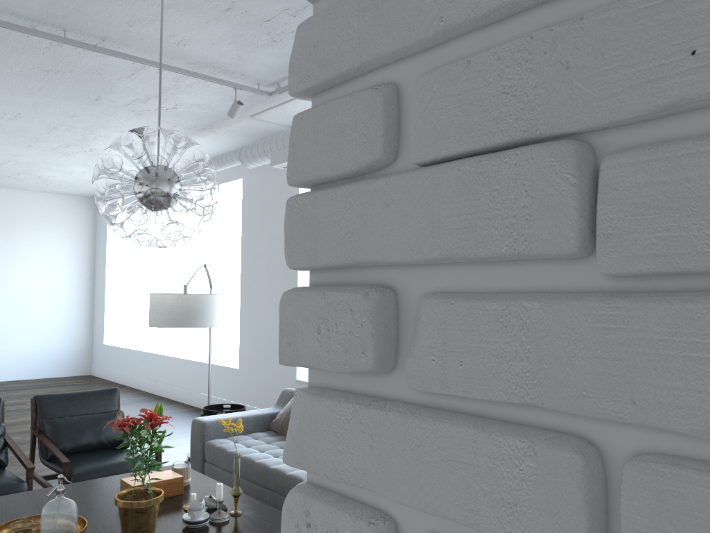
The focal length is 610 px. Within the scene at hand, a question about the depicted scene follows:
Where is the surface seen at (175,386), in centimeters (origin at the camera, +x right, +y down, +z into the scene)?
(-248, 167, 852)

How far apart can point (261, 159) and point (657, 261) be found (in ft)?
19.0

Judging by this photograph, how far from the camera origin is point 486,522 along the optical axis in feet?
1.13

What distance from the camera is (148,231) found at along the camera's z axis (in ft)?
8.87

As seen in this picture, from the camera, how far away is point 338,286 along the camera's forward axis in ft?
1.50

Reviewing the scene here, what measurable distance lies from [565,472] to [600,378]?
2.0 inches

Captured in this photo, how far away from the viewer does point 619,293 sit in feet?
1.01

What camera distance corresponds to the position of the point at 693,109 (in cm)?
29

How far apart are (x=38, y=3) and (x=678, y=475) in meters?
4.38

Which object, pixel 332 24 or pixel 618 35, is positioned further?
pixel 332 24

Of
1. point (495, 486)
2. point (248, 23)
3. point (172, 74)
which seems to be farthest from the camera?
point (172, 74)

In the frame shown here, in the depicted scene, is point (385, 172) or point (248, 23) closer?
point (385, 172)

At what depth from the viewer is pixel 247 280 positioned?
723 cm

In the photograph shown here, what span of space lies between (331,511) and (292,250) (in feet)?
0.65

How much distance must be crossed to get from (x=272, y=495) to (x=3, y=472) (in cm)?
179

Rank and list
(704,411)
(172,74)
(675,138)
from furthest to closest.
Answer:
(172,74)
(675,138)
(704,411)

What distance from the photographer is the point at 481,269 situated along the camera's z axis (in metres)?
0.38

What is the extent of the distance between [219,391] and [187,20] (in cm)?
486

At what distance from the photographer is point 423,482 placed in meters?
0.38

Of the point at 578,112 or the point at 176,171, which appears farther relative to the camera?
the point at 176,171

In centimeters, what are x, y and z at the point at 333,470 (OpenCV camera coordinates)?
(-2, 15, 45)

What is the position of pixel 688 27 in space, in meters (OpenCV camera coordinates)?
(0.15, -0.11, 0.28)

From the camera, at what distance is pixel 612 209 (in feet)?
0.98
